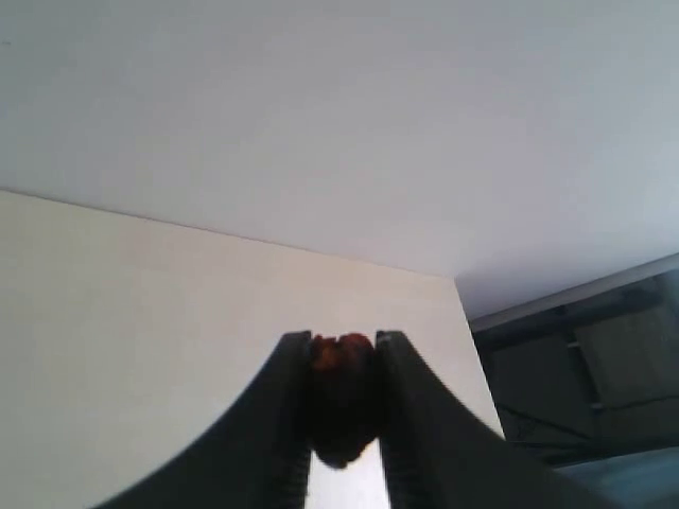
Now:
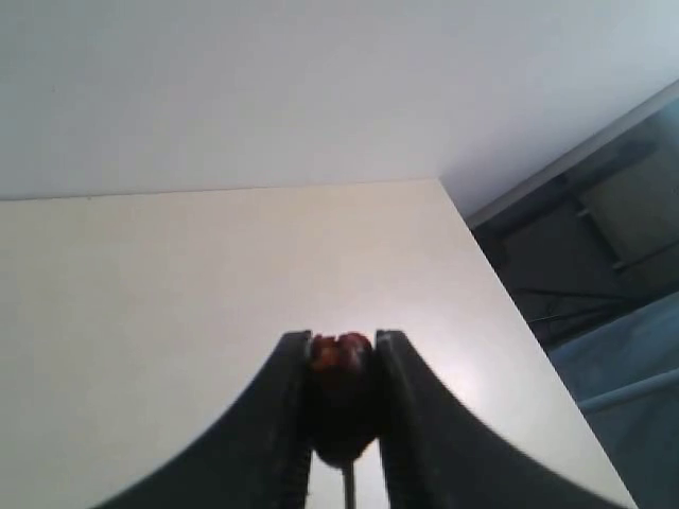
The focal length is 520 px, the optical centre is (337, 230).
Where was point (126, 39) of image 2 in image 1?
[235, 103]
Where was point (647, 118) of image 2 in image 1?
[658, 274]
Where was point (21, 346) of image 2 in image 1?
[48, 345]
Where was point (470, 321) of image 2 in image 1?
hidden
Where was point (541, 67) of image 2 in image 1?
[574, 206]
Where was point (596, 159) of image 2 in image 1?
[599, 297]
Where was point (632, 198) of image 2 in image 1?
[625, 344]
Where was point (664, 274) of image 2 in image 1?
[641, 427]
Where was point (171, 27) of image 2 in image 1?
[276, 102]
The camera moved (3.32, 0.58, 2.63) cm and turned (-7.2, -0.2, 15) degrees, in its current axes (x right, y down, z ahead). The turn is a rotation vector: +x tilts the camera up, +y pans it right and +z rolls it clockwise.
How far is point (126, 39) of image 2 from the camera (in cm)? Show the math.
Same point in image 1: (235, 103)
Lens distortion: small
Corrected for the turn = (235, 103) rotated by (7.2, 0.2, -15) degrees = (194, 64)
Shift in x = 194 - 126 = 68 px
Pixels from centre = 194 - 337 = -143 px
Depth = (focal length × move right - pixels from centre × move ahead) / shift = (520 × 3.32 - (-143) × 2.63) / 68 = (1726.4 - (-376.09)) / 68 = 2102.49 / 68 = 30.9 cm
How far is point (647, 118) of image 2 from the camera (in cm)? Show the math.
Same point in image 1: (658, 274)
Lens distortion: small
Corrected for the turn = (658, 274) rotated by (7.2, 0.2, -15) degrees = (655, 124)
Shift in x = 655 - 647 = 8 px, too small to triangulate
Depth by eye ≈ 117.6 cm
